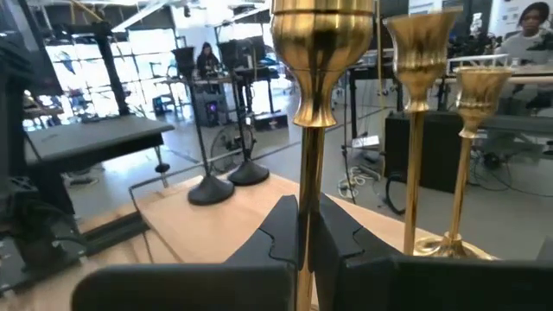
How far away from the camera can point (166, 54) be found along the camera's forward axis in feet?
15.56

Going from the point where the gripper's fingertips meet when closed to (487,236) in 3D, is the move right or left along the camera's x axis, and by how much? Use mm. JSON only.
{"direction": "right", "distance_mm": 1279}

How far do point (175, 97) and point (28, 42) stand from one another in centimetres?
455.0

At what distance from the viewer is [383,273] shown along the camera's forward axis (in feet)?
0.15

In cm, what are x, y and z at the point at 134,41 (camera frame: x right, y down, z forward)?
(-225.4, -185.2, 447.1)

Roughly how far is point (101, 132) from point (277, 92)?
466.8 centimetres

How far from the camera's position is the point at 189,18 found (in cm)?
469.4

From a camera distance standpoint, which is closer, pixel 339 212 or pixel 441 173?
pixel 339 212

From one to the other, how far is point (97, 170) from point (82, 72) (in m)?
1.23

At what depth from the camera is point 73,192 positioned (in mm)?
2932

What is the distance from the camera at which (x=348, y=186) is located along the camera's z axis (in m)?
2.43

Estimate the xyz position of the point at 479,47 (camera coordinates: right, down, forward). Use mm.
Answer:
(1855, -976, 2498)

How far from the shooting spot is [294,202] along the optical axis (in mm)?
94

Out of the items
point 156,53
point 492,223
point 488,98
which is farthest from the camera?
point 156,53

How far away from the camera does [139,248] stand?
1.792 ft

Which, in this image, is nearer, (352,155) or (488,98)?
(488,98)

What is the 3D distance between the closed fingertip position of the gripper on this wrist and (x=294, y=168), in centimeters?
283.1

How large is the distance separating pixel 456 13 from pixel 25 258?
0.68 meters

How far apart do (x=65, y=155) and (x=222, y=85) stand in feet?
14.18

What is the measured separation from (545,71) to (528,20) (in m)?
0.76

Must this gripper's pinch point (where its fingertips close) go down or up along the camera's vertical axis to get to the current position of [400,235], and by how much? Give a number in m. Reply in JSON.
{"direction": "down", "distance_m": 0.062}

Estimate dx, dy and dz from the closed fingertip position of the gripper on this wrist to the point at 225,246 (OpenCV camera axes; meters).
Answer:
(-0.062, 0.077, 0.184)

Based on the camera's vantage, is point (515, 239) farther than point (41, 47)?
Yes

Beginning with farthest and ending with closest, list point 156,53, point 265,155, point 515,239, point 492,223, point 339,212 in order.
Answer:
point 156,53 > point 265,155 > point 492,223 > point 515,239 > point 339,212

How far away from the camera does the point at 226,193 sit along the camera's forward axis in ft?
1.28

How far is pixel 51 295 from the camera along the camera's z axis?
1.483 feet

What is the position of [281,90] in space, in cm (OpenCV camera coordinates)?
(14.0, -128.4, 547.9)
